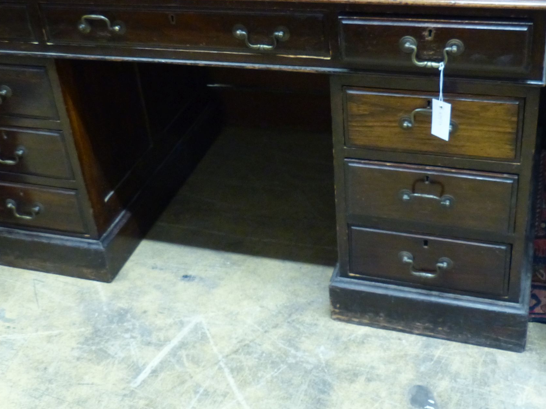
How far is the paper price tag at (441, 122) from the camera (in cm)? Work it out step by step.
Opposite edges: (441, 99), (440, 138)
Actual span ≈ 6.7 cm
Span in pixels = √((441 - 440)² + (138 - 99)²) = 39 px
Focal length ≈ 730 px
Depth = focal length · actual span / span in pixels = 730 · 6.7 / 39 = 125.4 cm
